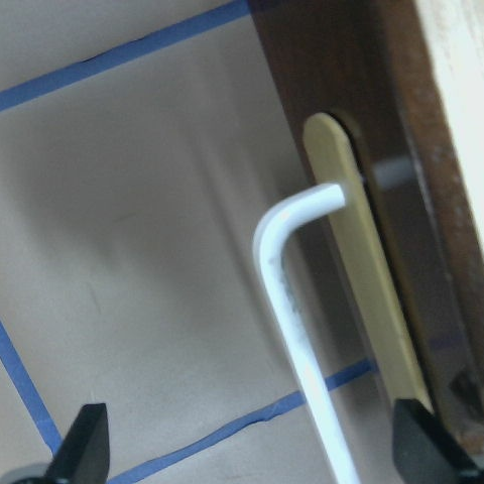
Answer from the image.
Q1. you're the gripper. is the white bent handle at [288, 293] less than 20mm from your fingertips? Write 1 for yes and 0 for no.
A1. 0

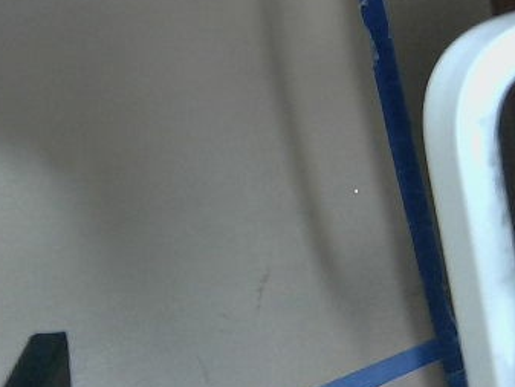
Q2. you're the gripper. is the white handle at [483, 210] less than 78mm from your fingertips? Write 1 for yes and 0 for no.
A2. 1

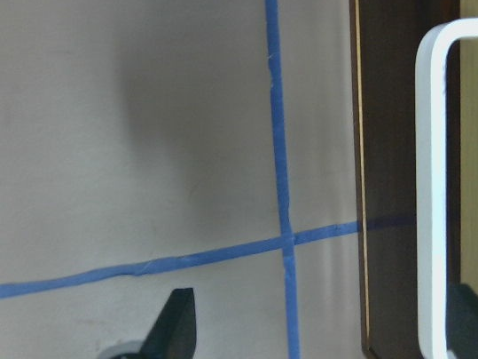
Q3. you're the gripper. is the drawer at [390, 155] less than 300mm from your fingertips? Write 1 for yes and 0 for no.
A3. 1

